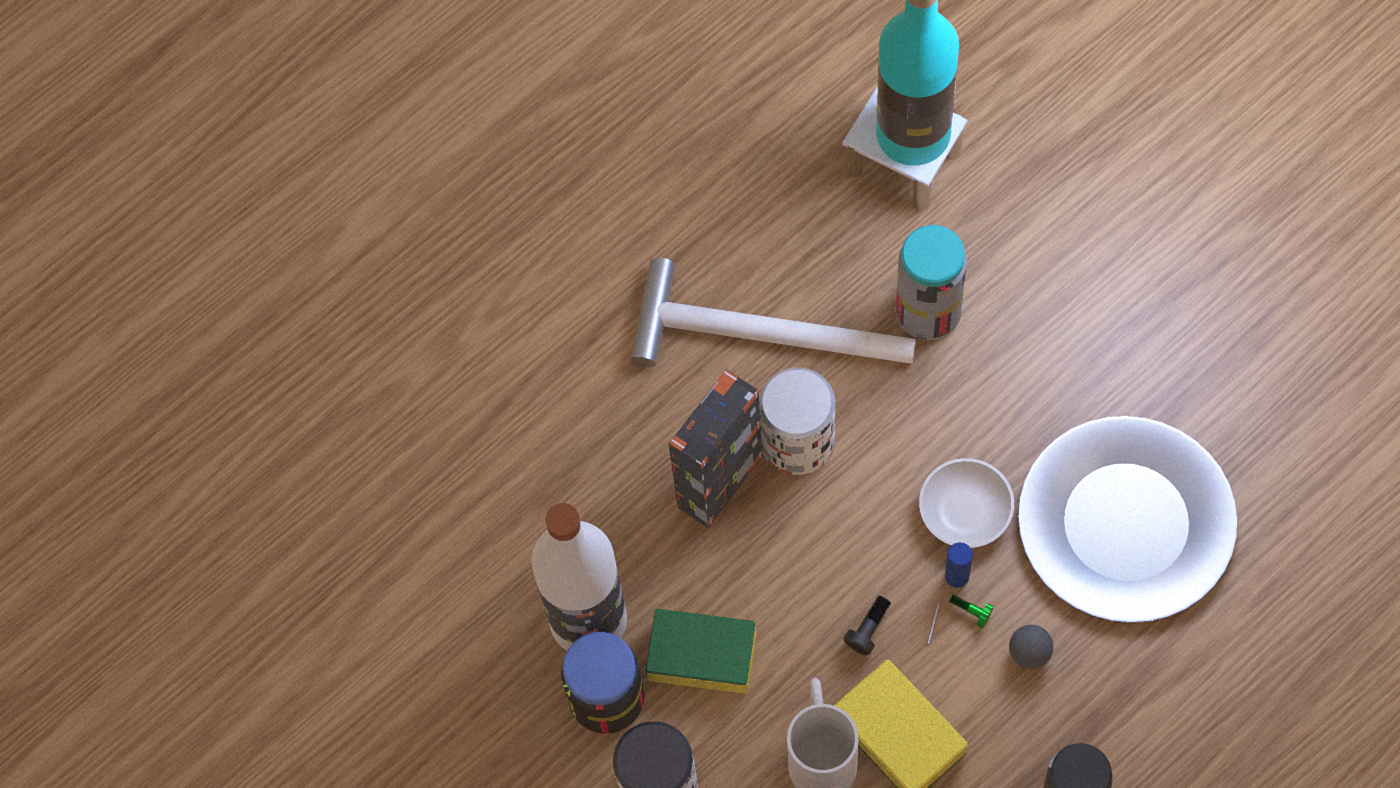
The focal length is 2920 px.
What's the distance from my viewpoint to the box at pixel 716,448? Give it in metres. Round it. 2.7
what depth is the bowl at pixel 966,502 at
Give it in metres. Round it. 2.9
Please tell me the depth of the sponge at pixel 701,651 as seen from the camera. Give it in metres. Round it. 2.8
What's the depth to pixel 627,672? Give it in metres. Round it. 2.7
